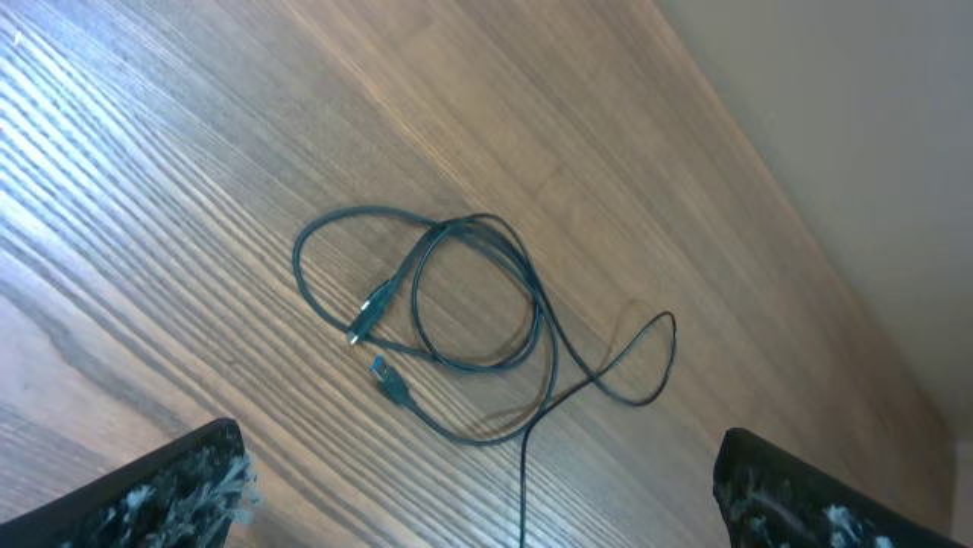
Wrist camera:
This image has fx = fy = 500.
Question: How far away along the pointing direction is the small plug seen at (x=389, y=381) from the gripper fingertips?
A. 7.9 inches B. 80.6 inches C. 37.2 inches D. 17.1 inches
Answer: A

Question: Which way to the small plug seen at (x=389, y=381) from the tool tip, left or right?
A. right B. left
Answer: B

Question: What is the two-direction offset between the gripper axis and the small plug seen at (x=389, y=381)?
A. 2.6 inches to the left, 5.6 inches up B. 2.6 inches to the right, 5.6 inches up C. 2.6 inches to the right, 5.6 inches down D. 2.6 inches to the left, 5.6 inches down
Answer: D

